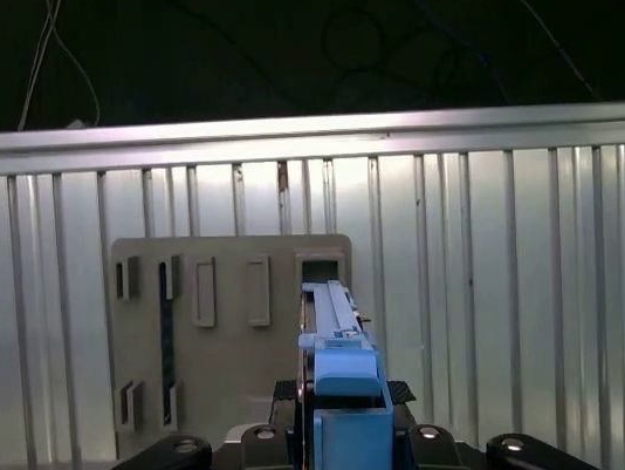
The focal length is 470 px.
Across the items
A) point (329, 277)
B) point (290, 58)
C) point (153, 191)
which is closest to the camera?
point (329, 277)

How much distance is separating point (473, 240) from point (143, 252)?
0.290 m

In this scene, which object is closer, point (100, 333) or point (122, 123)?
point (100, 333)

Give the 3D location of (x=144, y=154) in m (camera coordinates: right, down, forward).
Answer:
(-0.148, -0.071, 0.405)

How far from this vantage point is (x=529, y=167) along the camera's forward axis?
0.410 meters

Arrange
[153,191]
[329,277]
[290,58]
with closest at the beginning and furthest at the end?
1. [329,277]
2. [153,191]
3. [290,58]

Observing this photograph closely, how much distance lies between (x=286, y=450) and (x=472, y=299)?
347 millimetres

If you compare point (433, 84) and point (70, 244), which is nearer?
point (70, 244)

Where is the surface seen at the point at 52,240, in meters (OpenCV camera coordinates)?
(-0.231, 0.005, 0.407)

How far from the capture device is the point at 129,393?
38.5 centimetres

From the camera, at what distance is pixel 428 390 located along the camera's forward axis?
1.376 feet

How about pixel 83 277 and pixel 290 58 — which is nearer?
pixel 83 277

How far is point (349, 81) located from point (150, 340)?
99.1cm

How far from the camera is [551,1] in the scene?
4.014 feet

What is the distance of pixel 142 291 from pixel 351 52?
1010mm

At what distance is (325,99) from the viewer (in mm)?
1229

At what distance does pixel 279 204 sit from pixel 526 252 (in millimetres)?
224

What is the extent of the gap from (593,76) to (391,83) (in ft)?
1.804

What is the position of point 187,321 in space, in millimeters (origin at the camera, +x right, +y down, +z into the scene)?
(-108, 75, 404)

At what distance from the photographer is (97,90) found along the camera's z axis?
4.012 feet

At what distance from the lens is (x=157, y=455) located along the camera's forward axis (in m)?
0.103

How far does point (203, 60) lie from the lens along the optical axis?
1221 millimetres

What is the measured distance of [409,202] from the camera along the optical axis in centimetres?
41.1
